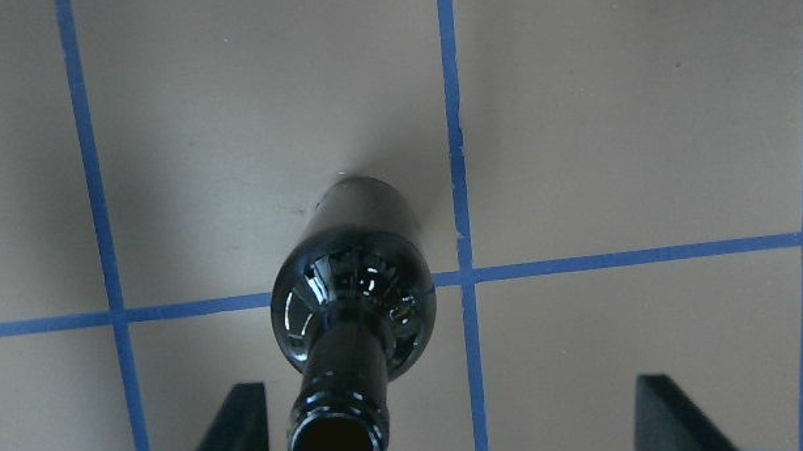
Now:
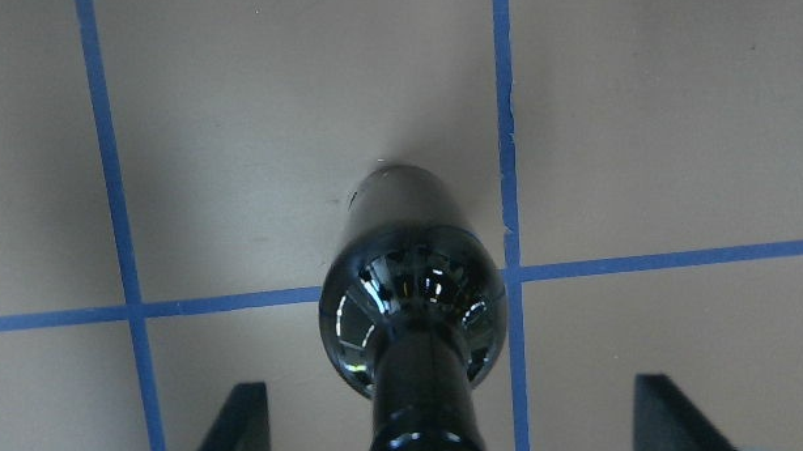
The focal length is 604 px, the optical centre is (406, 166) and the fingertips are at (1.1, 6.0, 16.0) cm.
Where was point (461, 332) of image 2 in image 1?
[387, 321]
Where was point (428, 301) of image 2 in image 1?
[361, 293]
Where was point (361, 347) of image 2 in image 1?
[301, 335]
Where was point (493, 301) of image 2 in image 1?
[422, 296]
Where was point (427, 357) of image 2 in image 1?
[352, 339]
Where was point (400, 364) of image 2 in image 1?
[328, 343]
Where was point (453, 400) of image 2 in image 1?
[366, 371]
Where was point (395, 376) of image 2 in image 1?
[323, 353]
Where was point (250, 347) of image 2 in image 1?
[225, 348]
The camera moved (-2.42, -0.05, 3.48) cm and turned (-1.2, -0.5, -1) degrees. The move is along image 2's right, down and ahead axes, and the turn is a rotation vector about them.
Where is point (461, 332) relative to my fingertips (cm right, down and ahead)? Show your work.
In image 1: (387, 321)
Lens distortion: small
With the camera's turn undone = (387, 321) rotated by (1.2, 0.5, 1) degrees = (390, 307)
Disparity in x = 390 - 461 = -71 px
Pixels from centre = 390 - 406 = -16 px
Depth = (focal length * move right - pixels from centre * move ahead) / disparity = (604 * (-2.42) - (-16) * 3.48) / (-71) = (-1461.68 - (-55.68)) / (-71) = -1406 / (-71) = 19.8 cm
Right of the camera = (x - centre x) * depth / focal length = (461 - 406) * 19.8 / 604 = 1.8 cm
Down from the camera = (y - centre y) * depth / focal length = (332 - 166) * 19.8 / 604 = 5.4 cm
From the fingertips = (right, down, depth) - fingertips = (1.8, 5.4, 19.8) - (1.1, 6.0, 16.0) = (0.7, -0.6, 3.8) cm
Would the fingertips close on that exact spot? no
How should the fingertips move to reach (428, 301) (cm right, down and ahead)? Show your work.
In image 1: (361, 293)
Lens distortion: small
With the camera's turn undone = (361, 293) rotated by (1.2, 0.5, 1) degrees = (364, 279)
Disparity in x = 364 - 428 = -64 px
Pixels from centre = 364 - 406 = -42 px
Depth = (focal length * move right - pixels from centre * move ahead) / disparity = (604 * (-2.42) - (-42) * 3.48) / (-64) = (-1461.68 - (-146.16)) / (-64) = -1315.52 / (-64) = 20.6 cm
Right of the camera = (x - centre x) * depth / focal length = (428 - 406) * 20.6 / 604 = 0.8 cm
Down from the camera = (y - centre y) * depth / focal length = (301 - 166) * 20.6 / 604 = 4.6 cm
From the fingertips = (right, down, depth) - fingertips = (0.8, 4.6, 20.6) - (1.1, 6.0, 16.0) = (-0.3, -1.4, 4.6) cm
Would the fingertips close on that exact spot? no
